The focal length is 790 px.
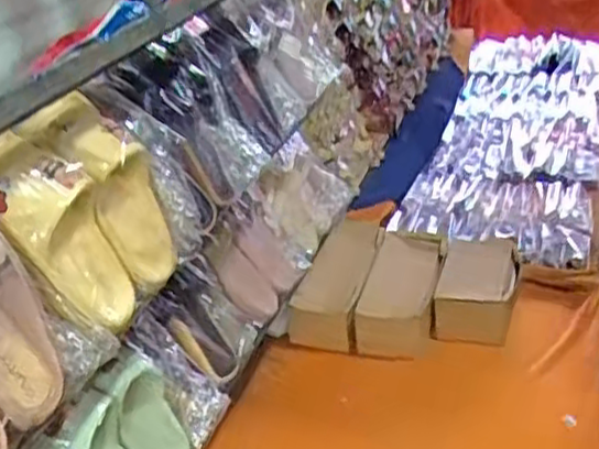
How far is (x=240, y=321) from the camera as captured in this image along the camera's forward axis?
113.3cm

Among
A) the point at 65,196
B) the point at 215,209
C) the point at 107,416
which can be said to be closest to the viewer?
the point at 65,196

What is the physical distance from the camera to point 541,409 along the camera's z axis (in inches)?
54.28

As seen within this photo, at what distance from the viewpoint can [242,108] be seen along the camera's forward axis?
1079 millimetres

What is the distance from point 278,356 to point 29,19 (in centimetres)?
65.0

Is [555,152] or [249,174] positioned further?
[555,152]

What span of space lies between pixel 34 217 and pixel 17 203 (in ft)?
0.06

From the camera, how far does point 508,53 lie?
247.5 centimetres

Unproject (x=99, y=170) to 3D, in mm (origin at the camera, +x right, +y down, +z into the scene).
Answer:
(-188, -51, 743)

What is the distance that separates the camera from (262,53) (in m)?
1.19

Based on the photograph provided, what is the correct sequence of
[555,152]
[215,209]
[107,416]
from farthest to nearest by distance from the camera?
[555,152]
[215,209]
[107,416]

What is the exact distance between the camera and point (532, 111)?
2.13 metres

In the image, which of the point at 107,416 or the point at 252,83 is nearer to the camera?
the point at 107,416

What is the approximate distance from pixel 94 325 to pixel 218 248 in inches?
16.74

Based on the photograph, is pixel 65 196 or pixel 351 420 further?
pixel 351 420

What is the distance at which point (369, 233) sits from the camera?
157.3cm

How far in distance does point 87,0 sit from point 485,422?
37.36 inches

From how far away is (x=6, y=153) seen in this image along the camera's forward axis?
69.5 centimetres

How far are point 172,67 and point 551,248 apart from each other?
853 mm

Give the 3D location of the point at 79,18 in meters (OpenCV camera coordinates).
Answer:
(-0.339, -0.319, 1.218)

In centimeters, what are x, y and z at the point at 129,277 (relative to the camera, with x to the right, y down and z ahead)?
(-16.9, 5.3, 78.2)

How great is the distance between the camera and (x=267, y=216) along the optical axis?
1274 millimetres

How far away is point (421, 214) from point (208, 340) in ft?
2.27
